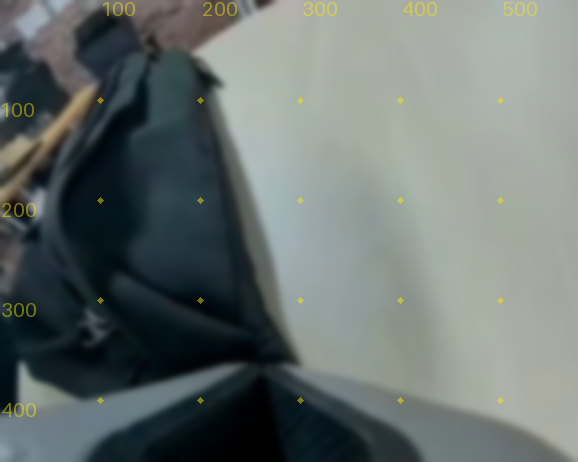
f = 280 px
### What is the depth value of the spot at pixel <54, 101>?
101.2 centimetres

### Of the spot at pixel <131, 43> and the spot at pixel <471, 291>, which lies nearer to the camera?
the spot at pixel <471, 291>

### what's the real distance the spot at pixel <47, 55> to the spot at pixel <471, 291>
326.3 centimetres

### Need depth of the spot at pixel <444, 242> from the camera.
15.4 centimetres

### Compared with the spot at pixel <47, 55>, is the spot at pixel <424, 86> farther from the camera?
nope

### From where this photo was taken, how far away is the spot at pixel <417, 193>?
17.7 centimetres

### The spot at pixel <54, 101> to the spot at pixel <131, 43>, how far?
111.8 centimetres

